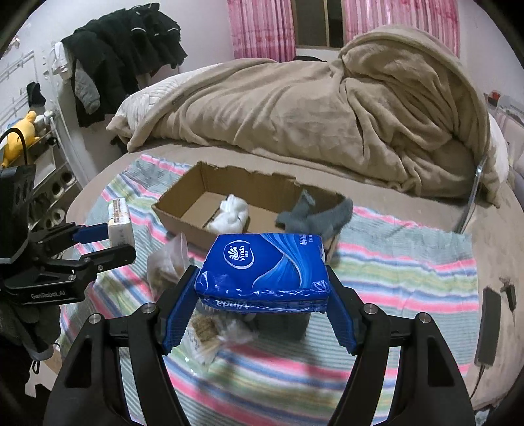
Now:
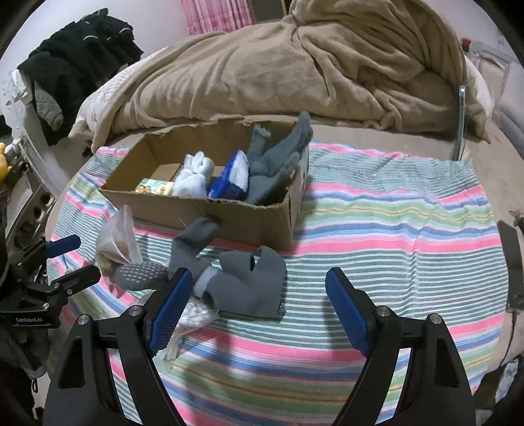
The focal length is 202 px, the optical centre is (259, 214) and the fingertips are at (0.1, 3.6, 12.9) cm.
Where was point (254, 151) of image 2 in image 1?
[299, 212]
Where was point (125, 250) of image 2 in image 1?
[180, 273]
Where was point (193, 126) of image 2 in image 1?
[248, 170]
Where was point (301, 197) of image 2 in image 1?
[330, 256]
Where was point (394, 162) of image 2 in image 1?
[405, 230]
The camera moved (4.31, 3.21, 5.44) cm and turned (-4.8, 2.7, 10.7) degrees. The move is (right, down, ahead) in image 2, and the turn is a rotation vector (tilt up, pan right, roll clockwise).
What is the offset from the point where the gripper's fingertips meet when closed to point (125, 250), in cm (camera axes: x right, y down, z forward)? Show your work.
Same point in image 1: (180, 273)
Lens distortion: too large to triangulate
Depth ~ 16.4 cm
Right of the camera ~ -13.0 cm
Down from the camera ~ 3.5 cm
Offset = (right, down, depth) - fingertips = (-13.0, 3.5, 16.4) - (0.1, 3.6, 12.9) = (-13.1, -0.1, 3.5) cm
Would the fingertips close on that exact spot? no
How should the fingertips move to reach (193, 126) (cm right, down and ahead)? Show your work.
Same point in image 1: (248, 170)
Lens distortion: too large to triangulate
Depth ~ 24.3 cm
Right of the camera ~ -8.8 cm
Down from the camera ~ -11.8 cm
Offset = (right, down, depth) - fingertips = (-8.8, -11.8, 24.3) - (0.1, 3.6, 12.9) = (-8.9, -15.4, 11.4) cm
Would the fingertips close on that exact spot? no
